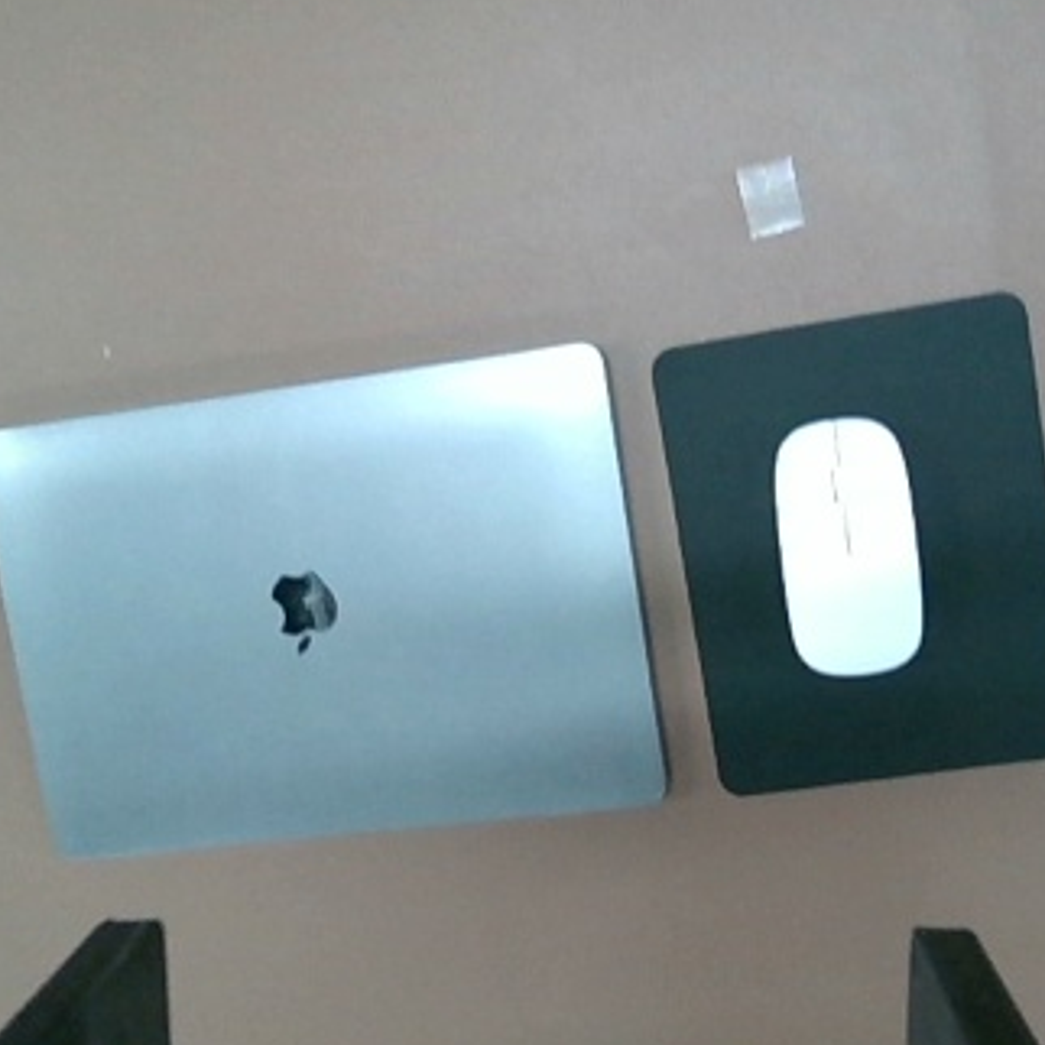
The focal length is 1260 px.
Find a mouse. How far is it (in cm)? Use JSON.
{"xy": [855, 546], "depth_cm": 56.0}
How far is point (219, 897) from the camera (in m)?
0.620
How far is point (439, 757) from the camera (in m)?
0.587
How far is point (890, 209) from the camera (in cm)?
54.1
